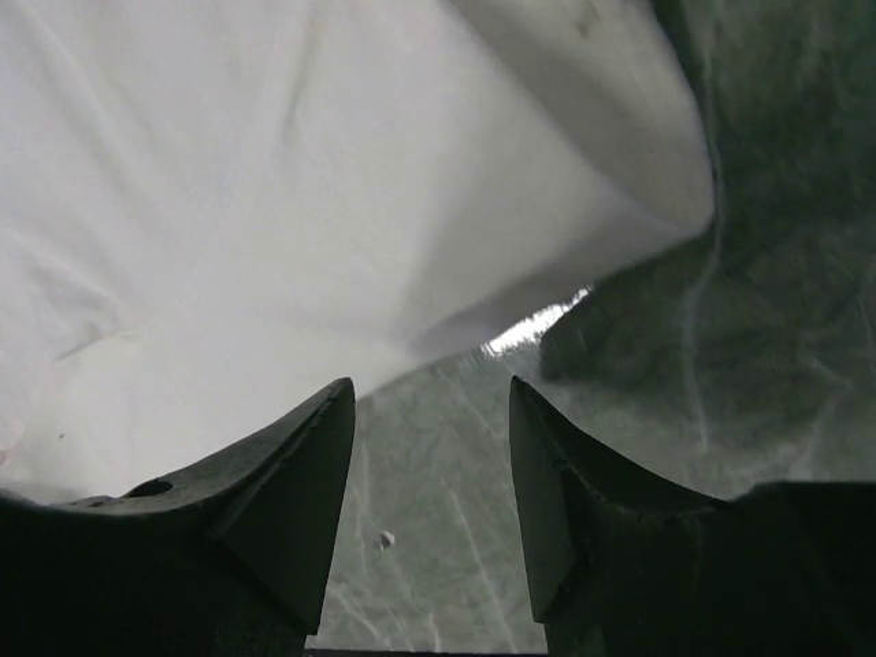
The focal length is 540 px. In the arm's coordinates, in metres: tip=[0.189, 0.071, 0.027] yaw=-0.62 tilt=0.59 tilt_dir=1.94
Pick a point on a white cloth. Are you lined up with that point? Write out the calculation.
White cloth: at (266, 199)
Spot straight below the gripper: (465, 355)
Error right in the image ≈ -0.073 m
Error up in the image ≈ 0.038 m
Image right, in the arm's axes = (cos(yaw), sin(yaw)) = (cos(-0.62), sin(-0.62)) = (0.814, -0.581)
Image up, in the arm's axes = (-sin(yaw), cos(yaw)) = (0.581, 0.814)
Move = error right × image right + error up × image up = -0.073 × (0.814, -0.581) + 0.038 × (0.581, 0.814) = (-0.037, 0.073) m
Target = tip + move = (0.189, 0.071) + (-0.037, 0.073) = (0.152, 0.144) m
Length of the move = √((-0.037)² + 0.073²) = 0.082 m
Lined up (within 0.02 m)? 0.082 ≥ 0.02, so no
